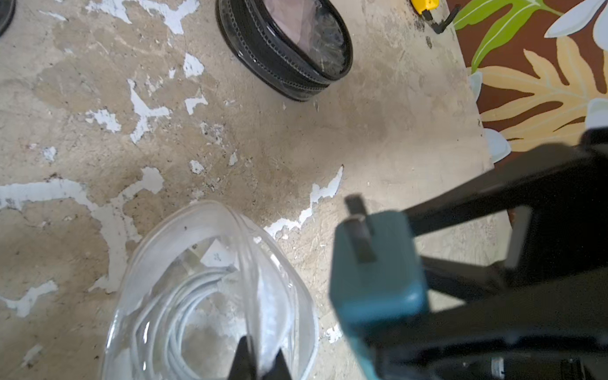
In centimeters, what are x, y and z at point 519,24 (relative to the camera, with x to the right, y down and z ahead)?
(36.0, -26.6, 57.3)

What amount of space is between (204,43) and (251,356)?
0.174 meters

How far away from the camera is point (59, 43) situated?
12.3cm

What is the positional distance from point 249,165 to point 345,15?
210 mm

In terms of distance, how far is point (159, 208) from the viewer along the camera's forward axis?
0.145 m

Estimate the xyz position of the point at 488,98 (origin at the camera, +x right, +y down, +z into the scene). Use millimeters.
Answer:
(338, -162, 622)

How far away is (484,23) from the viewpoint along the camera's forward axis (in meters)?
0.601

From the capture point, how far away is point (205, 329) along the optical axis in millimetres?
152

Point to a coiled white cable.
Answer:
(175, 339)

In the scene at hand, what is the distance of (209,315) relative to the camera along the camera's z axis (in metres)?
0.154

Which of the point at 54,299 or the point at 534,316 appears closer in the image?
the point at 534,316

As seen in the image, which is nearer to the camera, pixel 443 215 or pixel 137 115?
pixel 443 215

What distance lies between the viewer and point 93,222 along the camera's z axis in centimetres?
12.2

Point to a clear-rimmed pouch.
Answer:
(202, 315)

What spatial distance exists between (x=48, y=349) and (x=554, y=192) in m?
0.196

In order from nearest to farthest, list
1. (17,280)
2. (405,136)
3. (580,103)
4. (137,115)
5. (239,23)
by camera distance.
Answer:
(17,280) → (137,115) → (239,23) → (405,136) → (580,103)

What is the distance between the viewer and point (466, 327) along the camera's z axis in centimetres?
8.0

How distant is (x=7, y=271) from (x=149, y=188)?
0.065m

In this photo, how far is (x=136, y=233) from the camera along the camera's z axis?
0.135 metres
